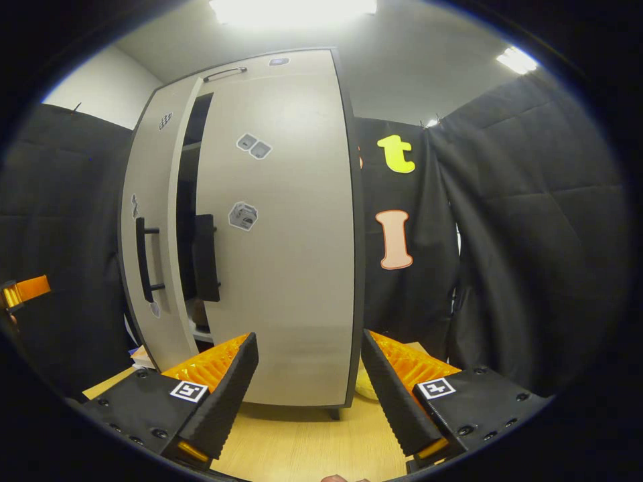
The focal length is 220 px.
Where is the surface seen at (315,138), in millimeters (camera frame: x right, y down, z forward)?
(-7, -183, 300)

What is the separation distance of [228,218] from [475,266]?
101.3cm

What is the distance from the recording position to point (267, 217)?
0.983 feet

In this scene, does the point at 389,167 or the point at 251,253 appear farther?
the point at 389,167

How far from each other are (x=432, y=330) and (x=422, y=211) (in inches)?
28.22

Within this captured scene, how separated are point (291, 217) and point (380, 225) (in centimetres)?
78.9

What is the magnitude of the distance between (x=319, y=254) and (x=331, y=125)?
0.237m

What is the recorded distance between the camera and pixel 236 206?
29.5cm

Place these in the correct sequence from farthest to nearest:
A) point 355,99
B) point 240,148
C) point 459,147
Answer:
point 355,99 → point 459,147 → point 240,148

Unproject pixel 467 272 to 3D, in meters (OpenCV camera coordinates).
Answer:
(0.730, 0.171, 0.871)

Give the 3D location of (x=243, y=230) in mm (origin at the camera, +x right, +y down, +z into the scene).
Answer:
(-114, -18, 298)

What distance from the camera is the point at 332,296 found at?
12.29 inches

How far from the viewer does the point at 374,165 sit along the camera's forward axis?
42.07 inches

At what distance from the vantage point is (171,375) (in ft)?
0.214

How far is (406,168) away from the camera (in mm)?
1090

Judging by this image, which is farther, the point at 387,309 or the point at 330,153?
the point at 387,309

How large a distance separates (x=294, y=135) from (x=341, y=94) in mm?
136

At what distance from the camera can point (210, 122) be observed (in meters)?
0.287

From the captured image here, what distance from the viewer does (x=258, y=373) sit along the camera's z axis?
0.316 meters

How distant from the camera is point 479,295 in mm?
751

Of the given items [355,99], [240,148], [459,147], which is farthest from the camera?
[355,99]

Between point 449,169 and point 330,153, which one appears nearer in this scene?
point 330,153

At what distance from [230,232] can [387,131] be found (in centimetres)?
125.7
